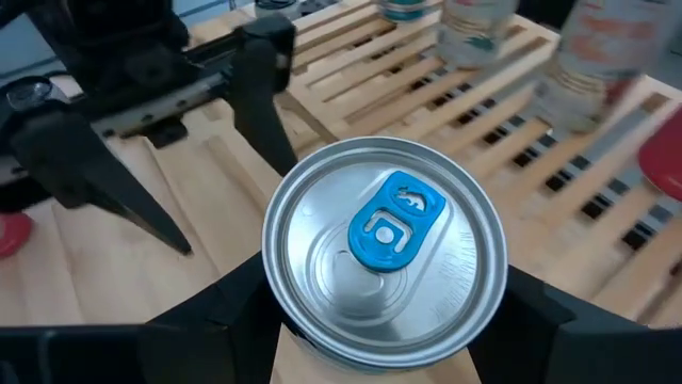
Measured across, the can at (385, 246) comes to 52 mm.
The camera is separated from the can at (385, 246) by 75 mm.
